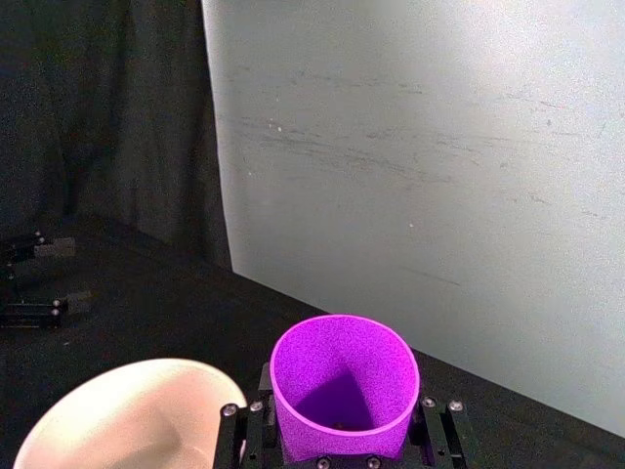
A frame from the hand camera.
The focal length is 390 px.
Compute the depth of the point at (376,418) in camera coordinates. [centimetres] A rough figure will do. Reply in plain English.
Seen from the camera, the point at (376,418) lies at a depth of 16 centimetres.
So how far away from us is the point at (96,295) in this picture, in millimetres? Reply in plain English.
Relative to the camera, the point at (96,295) sits at a depth of 530 millimetres.
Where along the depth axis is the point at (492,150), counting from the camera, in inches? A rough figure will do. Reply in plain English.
In this image, the depth of the point at (492,150) is roughly 24 inches.
